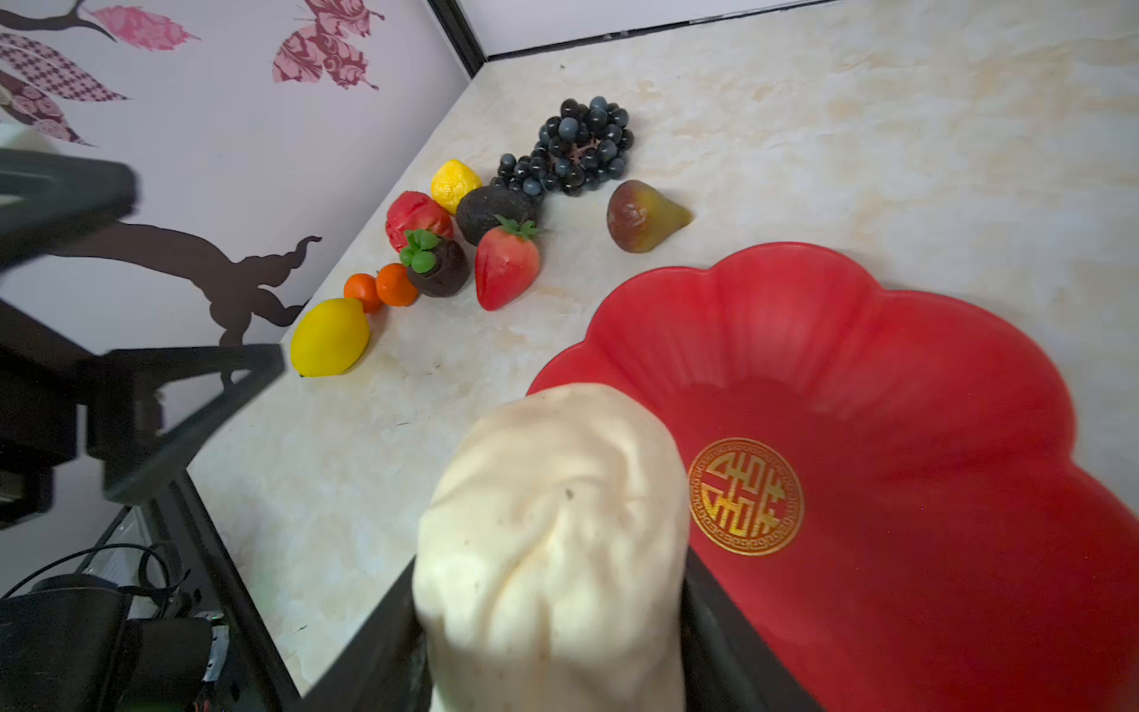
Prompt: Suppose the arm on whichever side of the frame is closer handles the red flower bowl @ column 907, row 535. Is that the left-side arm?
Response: No

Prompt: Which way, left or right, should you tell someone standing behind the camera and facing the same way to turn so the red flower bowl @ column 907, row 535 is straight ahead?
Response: Right

